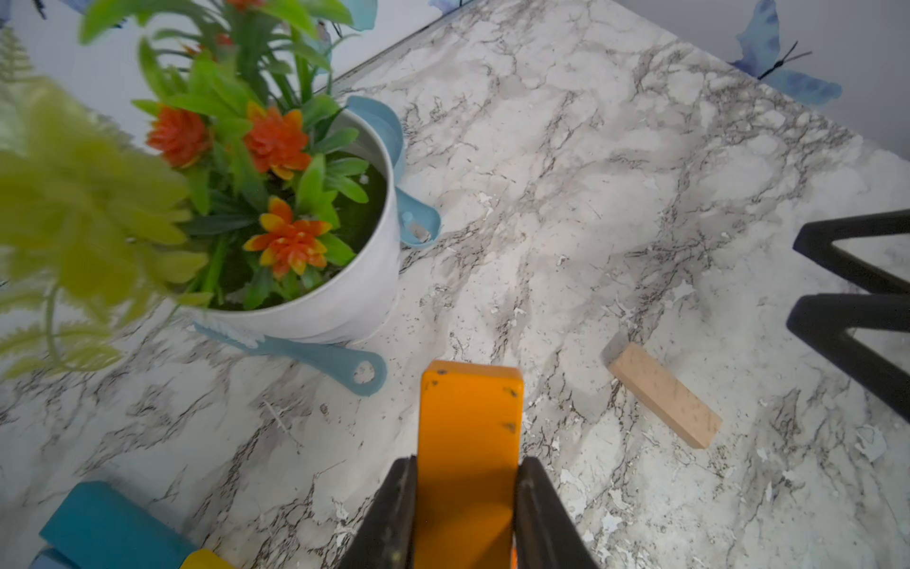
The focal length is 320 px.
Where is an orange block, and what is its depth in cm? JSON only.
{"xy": [472, 398], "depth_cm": 7.9}
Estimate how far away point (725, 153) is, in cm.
33.3
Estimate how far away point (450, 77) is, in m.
0.369
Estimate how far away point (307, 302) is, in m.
0.145
